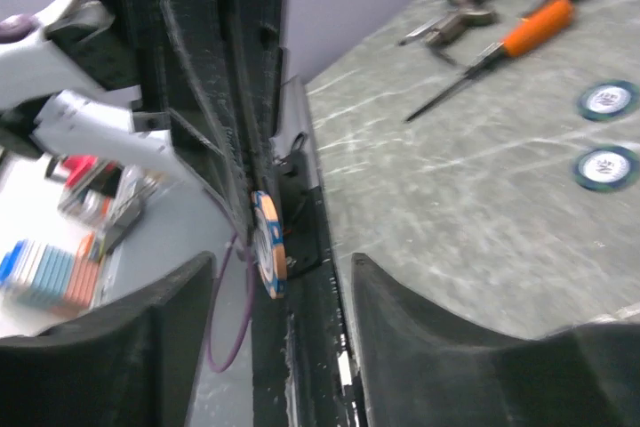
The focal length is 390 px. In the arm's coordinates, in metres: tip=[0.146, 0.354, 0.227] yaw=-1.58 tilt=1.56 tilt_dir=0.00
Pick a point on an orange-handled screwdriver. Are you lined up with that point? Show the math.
Orange-handled screwdriver: at (538, 31)
Going straight down, the gripper lands at: (282, 260)
Offset right in the picture ≈ 0.156 m
Offset up in the picture ≈ 0.295 m
Picture right, in the arm's axes = (cos(yaw), sin(yaw)) = (cos(-1.58), sin(-1.58)) = (-0.009, -1.000)
Picture up, in the arm's axes = (-sin(yaw), cos(yaw)) = (1.000, -0.009)
Move = offset right * picture right + offset up * picture up = 0.156 * (-0.009, -1.000) + 0.295 * (1.000, -0.009) = (0.294, -0.159) m
Goal = tip + move = (0.146, 0.354) + (0.294, -0.159) = (0.440, 0.195) m
Distance to move = sqrt(0.294^2 + (-0.159)^2) = 0.334 m
Lined up (within 0.02 m)? 0.334 >= 0.02, so no
